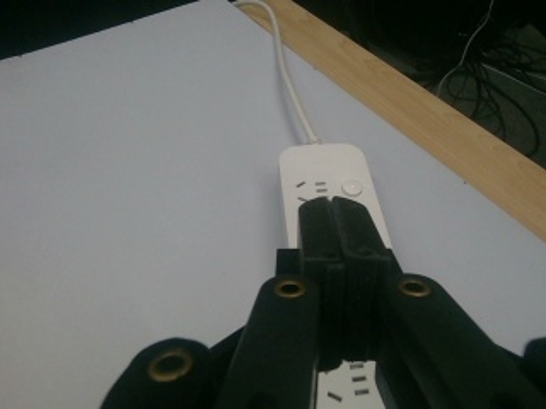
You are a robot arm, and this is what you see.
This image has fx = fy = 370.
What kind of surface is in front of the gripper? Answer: It is a flat, pale white or grey surface with a light wood-coloured edge along one side.
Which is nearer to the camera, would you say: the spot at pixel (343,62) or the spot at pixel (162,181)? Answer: Between the spot at pixel (343,62) and the spot at pixel (162,181), the one closer to the camera is the spot at pixel (162,181).
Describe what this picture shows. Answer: A dark gripper is positioned over a white power strip that lies on a pale tabletop, with a cord running away from it and tangled cables in the dark background.
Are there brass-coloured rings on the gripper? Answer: Yes, at its joints.
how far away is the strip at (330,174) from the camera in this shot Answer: The strip at (330,174) sits 274 millimeters from the camera.
